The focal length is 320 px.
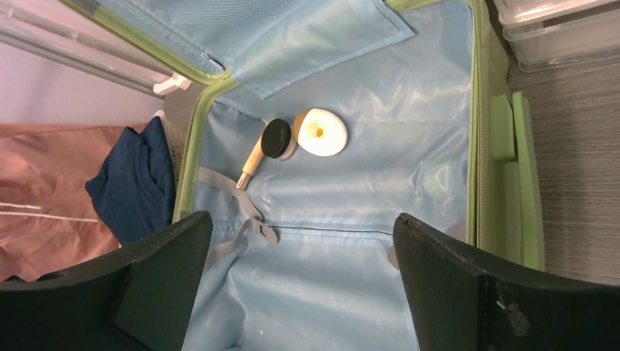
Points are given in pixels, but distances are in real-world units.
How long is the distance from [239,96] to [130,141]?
28.7 cm

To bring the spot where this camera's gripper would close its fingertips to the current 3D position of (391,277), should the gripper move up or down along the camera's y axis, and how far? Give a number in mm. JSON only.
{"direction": "down", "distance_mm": 83}

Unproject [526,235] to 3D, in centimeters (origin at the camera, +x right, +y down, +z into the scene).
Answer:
(13.8, 3.5, 19.6)

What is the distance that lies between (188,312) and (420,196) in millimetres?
250

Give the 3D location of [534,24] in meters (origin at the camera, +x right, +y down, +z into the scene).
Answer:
(0.173, -0.117, 0.236)

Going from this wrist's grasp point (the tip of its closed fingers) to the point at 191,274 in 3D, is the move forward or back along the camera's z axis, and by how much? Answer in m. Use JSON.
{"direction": "back", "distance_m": 0.025}

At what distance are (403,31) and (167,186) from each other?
1.403 ft

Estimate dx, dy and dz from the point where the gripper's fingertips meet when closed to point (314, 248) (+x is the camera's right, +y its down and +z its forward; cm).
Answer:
(1.3, 7.4, 27.5)

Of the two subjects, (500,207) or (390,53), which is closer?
(500,207)

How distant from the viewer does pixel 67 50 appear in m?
0.82

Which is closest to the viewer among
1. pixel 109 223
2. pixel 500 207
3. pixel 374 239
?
pixel 500 207

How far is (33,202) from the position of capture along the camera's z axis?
0.66 m

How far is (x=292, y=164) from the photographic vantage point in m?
0.48

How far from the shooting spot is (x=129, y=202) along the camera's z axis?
0.60 metres

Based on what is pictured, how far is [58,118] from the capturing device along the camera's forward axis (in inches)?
32.77

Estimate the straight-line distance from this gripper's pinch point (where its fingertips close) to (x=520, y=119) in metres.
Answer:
0.16

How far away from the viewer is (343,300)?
1.172ft

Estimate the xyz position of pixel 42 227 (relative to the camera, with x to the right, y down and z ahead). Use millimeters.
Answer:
(-548, 99, 650)

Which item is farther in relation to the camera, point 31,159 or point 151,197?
point 31,159

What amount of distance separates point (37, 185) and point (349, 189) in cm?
70.3

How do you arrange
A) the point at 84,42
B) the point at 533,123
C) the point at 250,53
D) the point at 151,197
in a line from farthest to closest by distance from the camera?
the point at 84,42
the point at 151,197
the point at 250,53
the point at 533,123

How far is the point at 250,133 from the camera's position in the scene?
1.745ft

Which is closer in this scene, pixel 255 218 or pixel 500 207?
pixel 500 207

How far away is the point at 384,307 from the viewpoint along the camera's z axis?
1.043ft

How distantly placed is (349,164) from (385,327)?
190 mm

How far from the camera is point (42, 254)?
632 mm

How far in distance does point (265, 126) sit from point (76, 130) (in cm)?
58.7
